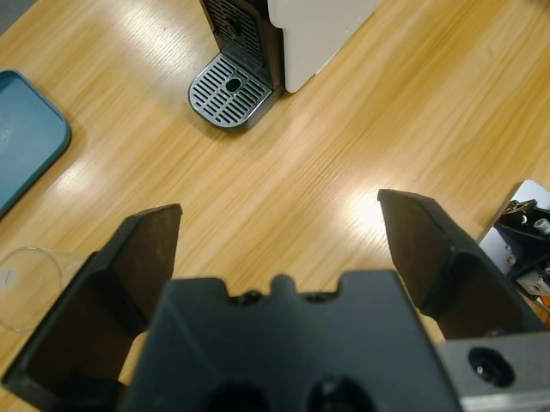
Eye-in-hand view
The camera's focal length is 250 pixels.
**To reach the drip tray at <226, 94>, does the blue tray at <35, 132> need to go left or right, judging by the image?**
right

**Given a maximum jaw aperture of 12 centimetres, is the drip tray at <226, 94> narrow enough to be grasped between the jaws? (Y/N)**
Y

